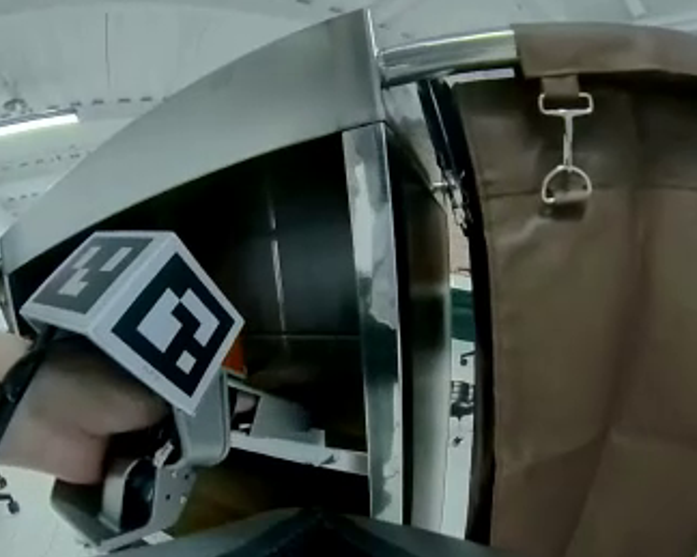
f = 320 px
<question>how much behind pixel 102,435 is pixel 190,145</question>
<answer>10.7cm</answer>
<question>How far does pixel 82,370 lie from the point of view of this shot?</question>
<answer>12.1cm</answer>
<question>Looking at this photo, what's the depth of pixel 237,138?</question>
<answer>21.5cm</answer>
<question>Say whether pixel 371,134 sits closer to the lens than pixel 211,78 does. Reply YES or NO.</question>
<answer>YES</answer>
<question>I'd like the distance from the camera to pixel 566,297.</question>
<answer>18.2cm</answer>
<question>In three-dimensional space, how far apart are pixel 102,435 and pixel 371,134?</question>
<answer>21.5cm</answer>
